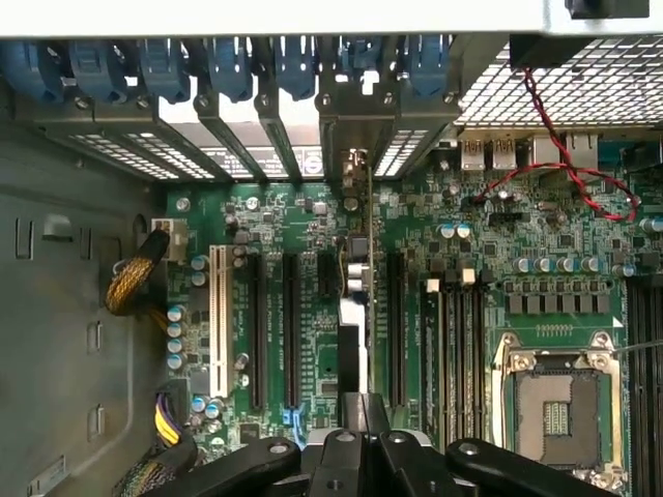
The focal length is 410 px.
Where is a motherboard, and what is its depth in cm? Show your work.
Pixel: (498, 325)
Opposite edges: (168, 281), (628, 319)
Span in the image = √((628 - 168)² + (319 - 281)²) = 462 px
Physical span ≈ 27.6 cm
Distance from the camera = focal length × physical span / span in the image = 410 × 27.6 / 462 = 24.5 cm
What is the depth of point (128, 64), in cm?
13.0
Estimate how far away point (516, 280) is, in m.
0.243
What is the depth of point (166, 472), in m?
0.173
